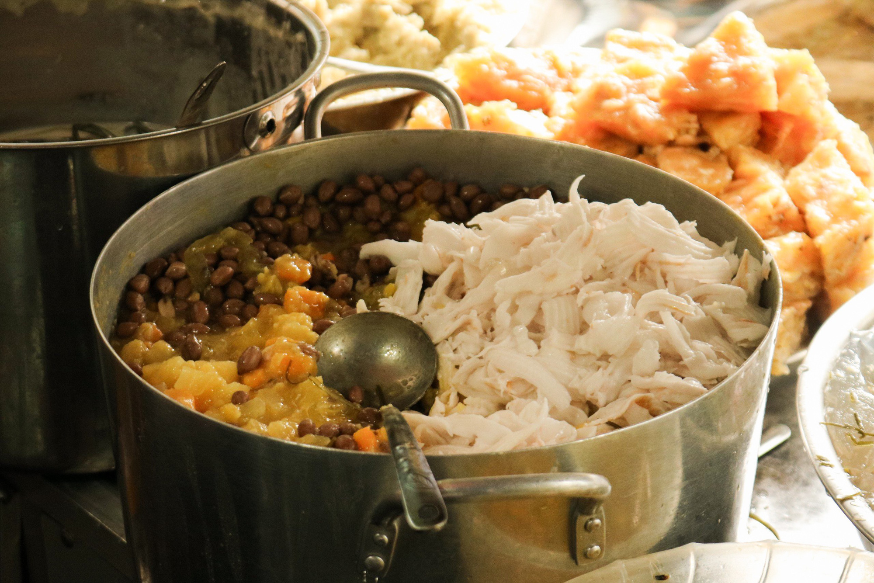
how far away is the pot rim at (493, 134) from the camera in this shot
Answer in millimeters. 727 mm
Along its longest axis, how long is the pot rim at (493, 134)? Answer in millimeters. 350 mm
